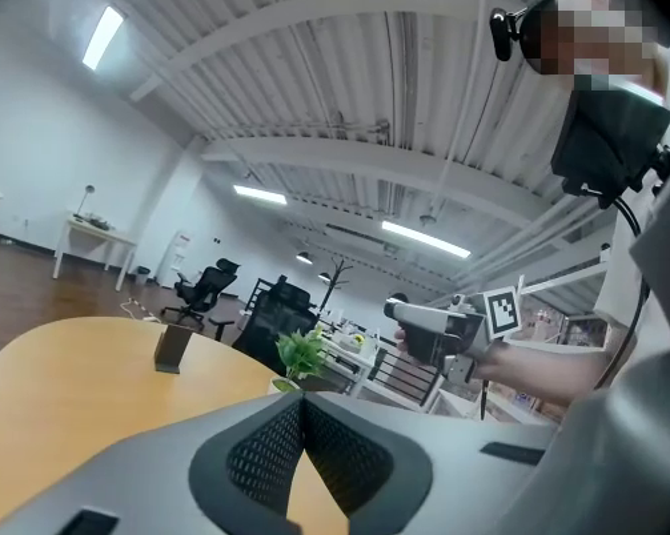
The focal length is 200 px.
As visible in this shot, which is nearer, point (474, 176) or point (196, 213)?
point (474, 176)

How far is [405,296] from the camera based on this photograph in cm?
528.5

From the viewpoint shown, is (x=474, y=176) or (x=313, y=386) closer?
(x=474, y=176)

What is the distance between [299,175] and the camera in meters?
3.560

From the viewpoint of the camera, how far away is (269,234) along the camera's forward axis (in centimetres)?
566.2

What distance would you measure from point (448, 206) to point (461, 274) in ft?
5.439

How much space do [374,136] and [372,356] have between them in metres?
2.520

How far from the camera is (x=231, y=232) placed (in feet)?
16.040

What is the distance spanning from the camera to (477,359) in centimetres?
24.4

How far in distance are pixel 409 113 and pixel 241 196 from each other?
14.198ft

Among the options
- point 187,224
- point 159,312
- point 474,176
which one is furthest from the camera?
point 187,224

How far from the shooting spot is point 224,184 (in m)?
4.160

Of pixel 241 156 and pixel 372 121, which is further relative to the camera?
pixel 241 156

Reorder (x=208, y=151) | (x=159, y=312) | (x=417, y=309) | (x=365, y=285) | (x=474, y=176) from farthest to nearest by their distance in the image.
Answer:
(x=365, y=285) > (x=208, y=151) > (x=159, y=312) > (x=474, y=176) > (x=417, y=309)

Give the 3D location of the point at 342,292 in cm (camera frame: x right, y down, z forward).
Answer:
(23.1, 69.0, 564.0)

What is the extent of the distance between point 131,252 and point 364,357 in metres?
3.410

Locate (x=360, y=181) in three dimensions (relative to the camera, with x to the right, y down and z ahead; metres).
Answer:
(0.418, -1.352, 3.090)

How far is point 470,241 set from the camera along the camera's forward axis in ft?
10.571

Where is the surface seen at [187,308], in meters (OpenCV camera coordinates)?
(-2.102, 0.561, 2.350)

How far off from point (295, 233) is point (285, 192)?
46.50 inches

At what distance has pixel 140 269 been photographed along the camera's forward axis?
2.493 meters

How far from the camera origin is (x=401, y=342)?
11.97 inches

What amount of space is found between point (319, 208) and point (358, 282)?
2.376 m
